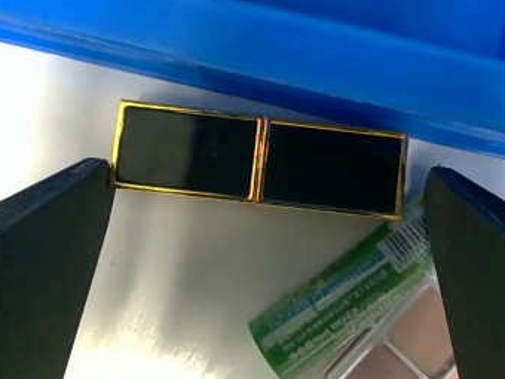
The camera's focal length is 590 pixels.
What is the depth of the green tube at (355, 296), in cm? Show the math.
True size ~ 1.8 cm
Endpoints: (332, 264), (373, 320)
Size in pixels = sqrt((373 - 332)**2 + (320 - 264)**2) = 69 px
Depth = focal length * true size / size in pixels = 590 * 1.8 / 69 = 15.4 cm
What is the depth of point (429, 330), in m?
0.163
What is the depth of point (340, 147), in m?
0.149
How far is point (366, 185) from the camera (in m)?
0.149
